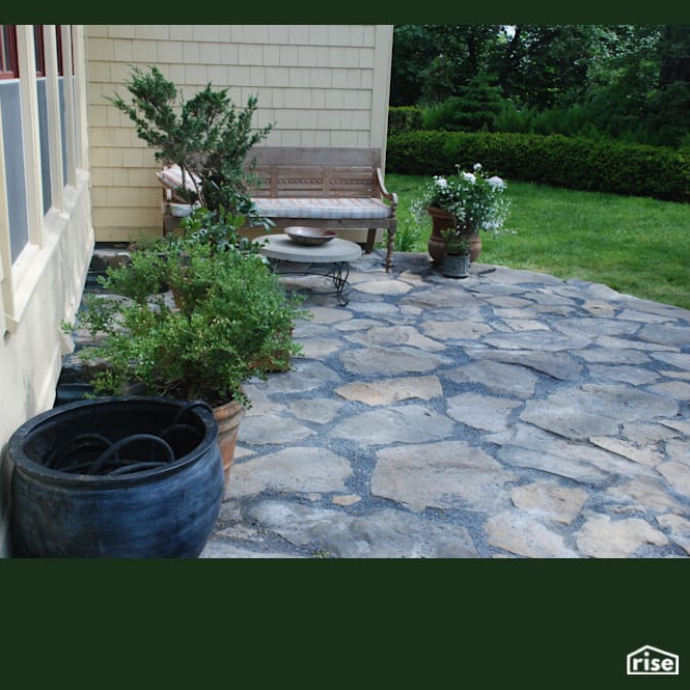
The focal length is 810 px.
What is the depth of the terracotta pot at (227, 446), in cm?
298.2
